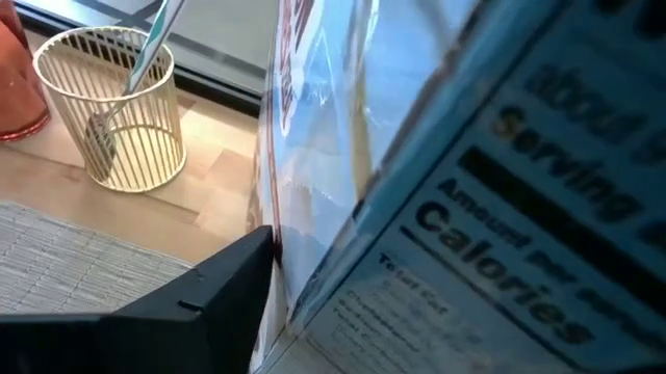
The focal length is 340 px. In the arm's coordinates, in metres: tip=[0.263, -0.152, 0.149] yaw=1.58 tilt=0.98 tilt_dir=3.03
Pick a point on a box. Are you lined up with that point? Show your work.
Box: pixel (472, 264)
Going straight down, the gripper lands at: (302, 342)
Offset right in the picture ≈ 0.003 m
Offset up in the picture ≈ -0.026 m, ignoring height (the point only appears above the landing spot because of the viewpoint)
Picture right, in the arm's axes = (cos(yaw), sin(yaw)) = (cos(1.58), sin(1.58)) = (-0.009, 1.000)
Picture up, in the arm's axes = (-sin(yaw), cos(yaw)) = (-1.000, -0.009)
Move = offset right · picture right + offset up · picture up = 0.003 · (-0.009, 1.000) + (-0.026) · (-1.000, -0.009) = (0.026, 0.003) m
Goal = tip + move = (0.263, -0.152) + (0.026, 0.003) = (0.289, -0.149) m
Distance to move = √(0.026² + 0.003²) = 0.026 m
Lined up (within 0.02 m)? 0.026 ≥ 0.02, so no
